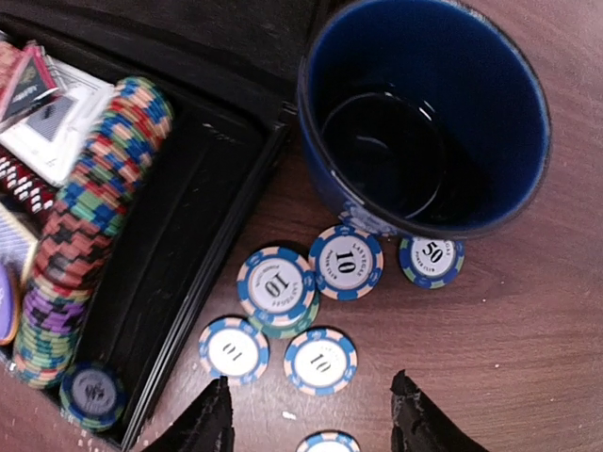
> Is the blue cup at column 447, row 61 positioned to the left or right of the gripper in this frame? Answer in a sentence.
To grasp the blue cup at column 447, row 61, the jaws have to slide right.
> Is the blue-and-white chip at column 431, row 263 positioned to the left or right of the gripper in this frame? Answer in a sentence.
To grasp the blue-and-white chip at column 431, row 263, the jaws have to slide right.
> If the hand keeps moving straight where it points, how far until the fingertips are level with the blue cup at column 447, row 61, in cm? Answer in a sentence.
Depth-wise, along the approach, the blue cup at column 447, row 61 lies in front of the fingers by 7.4 centimetres.
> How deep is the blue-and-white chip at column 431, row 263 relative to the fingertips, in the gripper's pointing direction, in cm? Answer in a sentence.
Projected onto the approach axis, the distance from the fingertips to the blue-and-white chip at column 431, row 263 comes to 8.2 centimetres.
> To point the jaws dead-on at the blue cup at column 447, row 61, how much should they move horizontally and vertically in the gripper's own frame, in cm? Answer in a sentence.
The in-plane displacement from the gripper axis to the blue cup at column 447, row 61 amounts to 6.0 centimetres to the right and 10.4 centimetres up.
